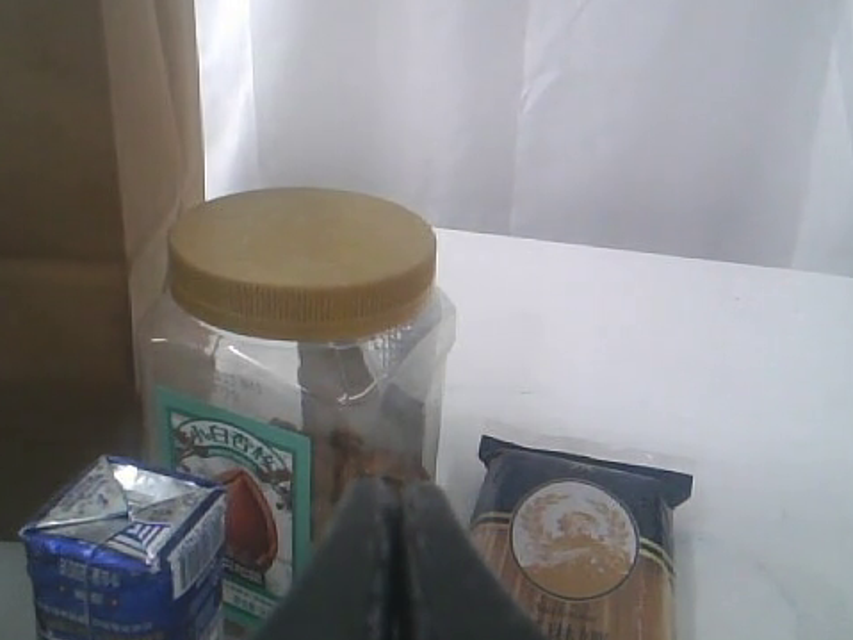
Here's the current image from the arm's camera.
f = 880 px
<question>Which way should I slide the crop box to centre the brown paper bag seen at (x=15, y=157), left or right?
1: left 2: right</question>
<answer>1</answer>
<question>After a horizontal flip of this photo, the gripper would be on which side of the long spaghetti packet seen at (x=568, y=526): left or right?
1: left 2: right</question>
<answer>2</answer>
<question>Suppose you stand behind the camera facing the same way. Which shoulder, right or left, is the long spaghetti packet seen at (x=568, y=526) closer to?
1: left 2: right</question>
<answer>2</answer>
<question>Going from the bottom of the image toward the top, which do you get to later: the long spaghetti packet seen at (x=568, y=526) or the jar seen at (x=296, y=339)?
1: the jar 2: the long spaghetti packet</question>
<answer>1</answer>
